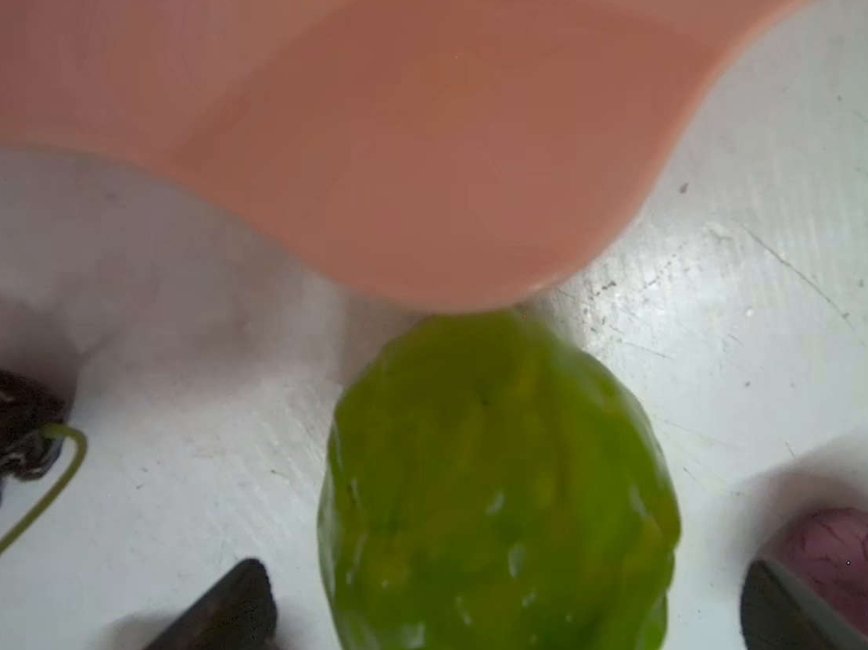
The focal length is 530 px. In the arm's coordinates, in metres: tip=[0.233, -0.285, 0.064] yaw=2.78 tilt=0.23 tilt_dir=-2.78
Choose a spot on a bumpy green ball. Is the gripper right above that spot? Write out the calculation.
Bumpy green ball: pixel (498, 509)
Spot straight below the gripper: (499, 599)
Error right in the image ≈ -0.001 m
Error up in the image ≈ 0.024 m
Image right, in the arm's axes = (cos(yaw), sin(yaw)) = (cos(2.78), sin(2.78)) = (-0.935, 0.354)
Image up, in the arm's axes = (-sin(yaw), cos(yaw)) = (-0.354, -0.935)
Move = error right × image right + error up × image up = -0.001 × (-0.935, 0.354) + 0.024 × (-0.354, -0.935) = (-0.008, -0.023) m
Goal = tip + move = (0.233, -0.285) + (-0.008, -0.023) = (0.225, -0.308) m
Length of the move = √((-0.008)² + (-0.023)²) = 0.024 m
Lined up (within 0.02 m)? 0.024 ≥ 0.02, so no
